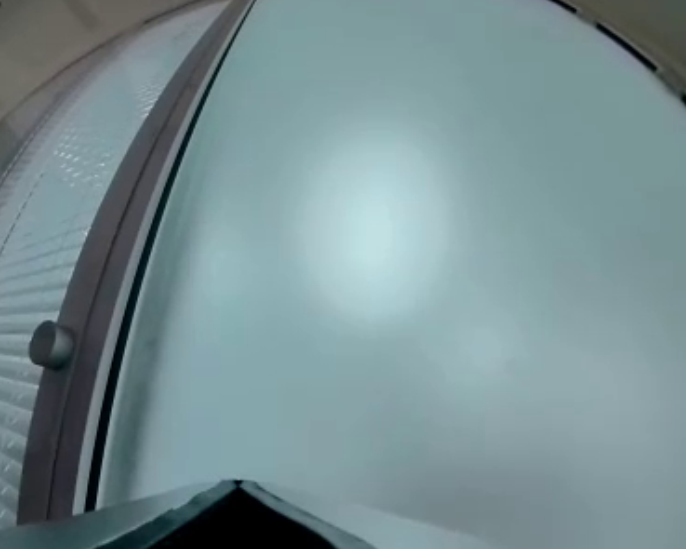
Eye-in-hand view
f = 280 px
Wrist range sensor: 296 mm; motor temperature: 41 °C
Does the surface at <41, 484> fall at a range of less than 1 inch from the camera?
no

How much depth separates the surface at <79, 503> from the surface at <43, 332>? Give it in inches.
1.1 inches

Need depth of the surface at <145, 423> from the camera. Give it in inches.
5.1 inches

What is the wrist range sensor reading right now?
The wrist range sensor reads 296 mm.

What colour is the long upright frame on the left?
Brownish purple-grey

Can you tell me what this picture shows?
A large, smooth, pale panel fills most of the view, with a frame bearing a round knob and a ridged, blind-like surface to its left, and a dark angular shape at the bottom edge.

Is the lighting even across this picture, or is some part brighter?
It's uneven, with a soft bright glow near the middle.

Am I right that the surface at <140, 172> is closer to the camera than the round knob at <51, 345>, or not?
no

